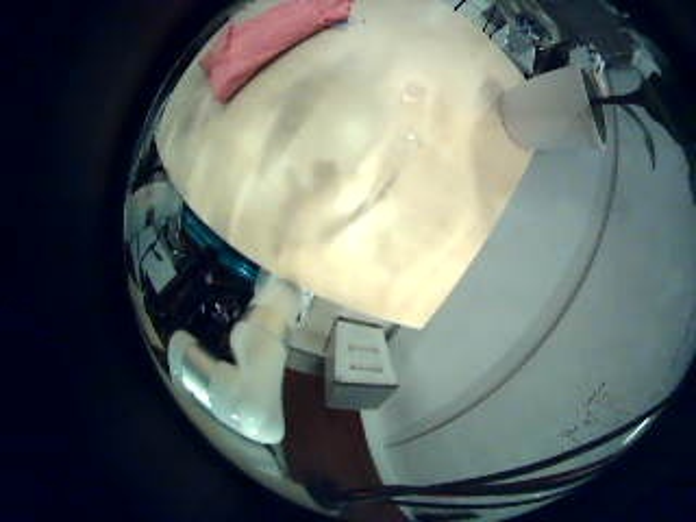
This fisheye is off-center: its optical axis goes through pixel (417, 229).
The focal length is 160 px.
<question>What's the camera's distance to the spot at pixel <305, 214>?</question>
<answer>24.5 cm</answer>
<question>What is the depth value of the spot at pixel <525, 292>?</question>
<answer>61.0 cm</answer>
<question>Depth reading at the spot at pixel <451, 188>?</question>
<answer>32.1 cm</answer>
<question>is the spot at pixel <457, 362> closer than 200 cm to the camera
Return a boolean.</question>
<answer>true</answer>
<question>When you look at this photo, can you tell me which of the two, the spot at pixel <468, 83> or the spot at pixel <536, 340>, is positioned farther away from the camera that took it?</question>
<answer>the spot at pixel <536, 340></answer>
<question>Please report the distance between the lens and the spot at pixel <457, 294>.</question>
<answer>89.4 cm</answer>
<question>Now find how far the spot at pixel <457, 362> is from the spot at pixel <536, 340>.</question>
<answer>41.0 cm</answer>
